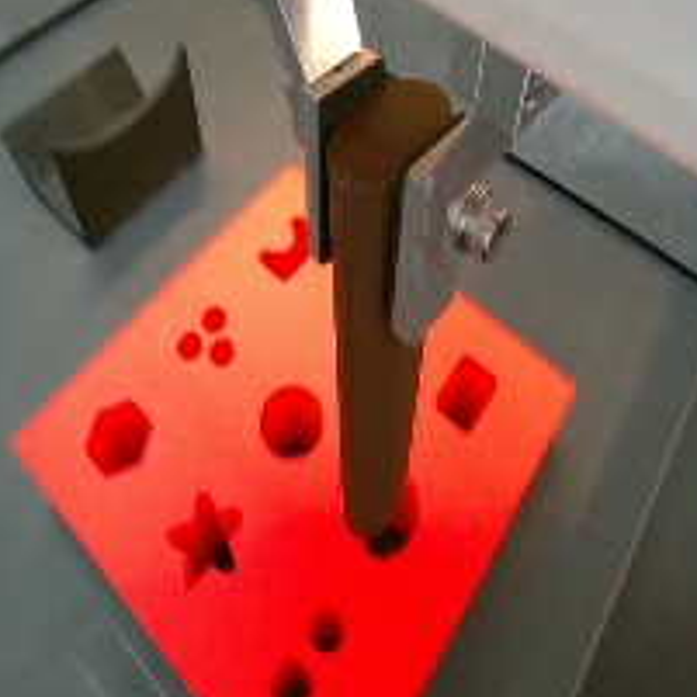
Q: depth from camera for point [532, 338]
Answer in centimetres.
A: 39.4 centimetres
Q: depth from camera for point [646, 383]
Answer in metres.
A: 0.379 metres
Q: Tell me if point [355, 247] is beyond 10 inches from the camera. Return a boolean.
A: False
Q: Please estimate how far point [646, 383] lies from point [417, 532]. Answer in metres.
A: 0.209 metres
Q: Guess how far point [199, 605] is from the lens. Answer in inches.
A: 10.0 inches
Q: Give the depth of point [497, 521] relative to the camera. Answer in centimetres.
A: 27.8 centimetres
